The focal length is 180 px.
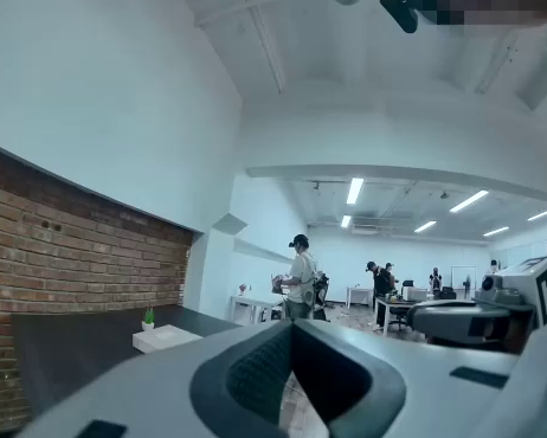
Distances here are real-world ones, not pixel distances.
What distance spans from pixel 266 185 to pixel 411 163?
211.3cm

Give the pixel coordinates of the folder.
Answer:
(166, 339)

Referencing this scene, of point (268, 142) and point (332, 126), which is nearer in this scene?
point (332, 126)

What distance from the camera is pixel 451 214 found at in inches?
144.17

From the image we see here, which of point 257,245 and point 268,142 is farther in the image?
point 257,245

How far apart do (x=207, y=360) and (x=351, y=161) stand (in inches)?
66.38

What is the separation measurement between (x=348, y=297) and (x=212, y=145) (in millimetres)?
5419

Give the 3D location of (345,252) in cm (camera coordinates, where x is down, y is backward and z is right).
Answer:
(106.9, -535.4, 228.1)

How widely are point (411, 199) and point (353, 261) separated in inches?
100.55

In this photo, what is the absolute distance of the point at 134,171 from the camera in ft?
3.05

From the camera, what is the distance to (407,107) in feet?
4.70

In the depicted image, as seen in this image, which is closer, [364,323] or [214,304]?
[214,304]

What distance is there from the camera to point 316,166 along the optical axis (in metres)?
1.61

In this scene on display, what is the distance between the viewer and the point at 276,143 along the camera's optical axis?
177.5 cm

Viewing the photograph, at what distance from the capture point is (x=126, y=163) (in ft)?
2.86

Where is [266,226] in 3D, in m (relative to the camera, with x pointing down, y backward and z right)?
(0.129, -2.995, -0.111)

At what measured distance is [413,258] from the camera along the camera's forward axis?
4664 mm

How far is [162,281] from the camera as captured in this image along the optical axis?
1273 mm
